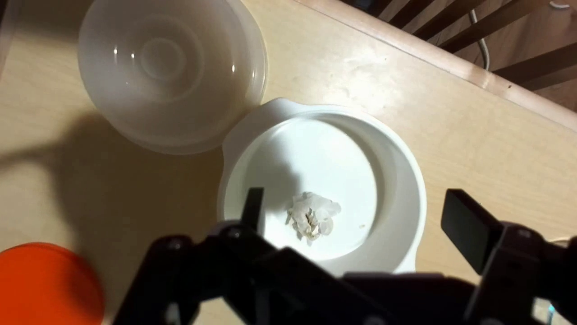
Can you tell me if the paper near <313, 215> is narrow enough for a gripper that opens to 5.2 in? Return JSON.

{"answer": true}

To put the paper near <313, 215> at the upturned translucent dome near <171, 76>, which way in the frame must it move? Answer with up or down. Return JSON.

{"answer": "up"}

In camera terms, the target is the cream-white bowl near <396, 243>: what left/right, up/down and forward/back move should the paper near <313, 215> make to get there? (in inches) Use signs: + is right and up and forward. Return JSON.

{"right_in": 3.6, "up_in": -1.0, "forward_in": -1.5}

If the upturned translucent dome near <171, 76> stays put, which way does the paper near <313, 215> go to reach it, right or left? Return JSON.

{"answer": "left"}

